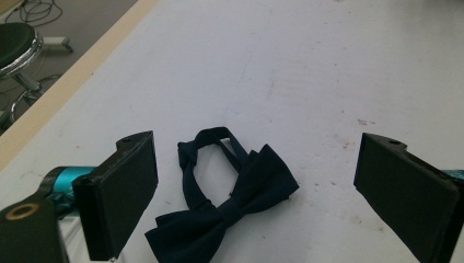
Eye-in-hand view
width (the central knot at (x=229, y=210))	1.5 cm
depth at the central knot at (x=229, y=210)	18.0 cm
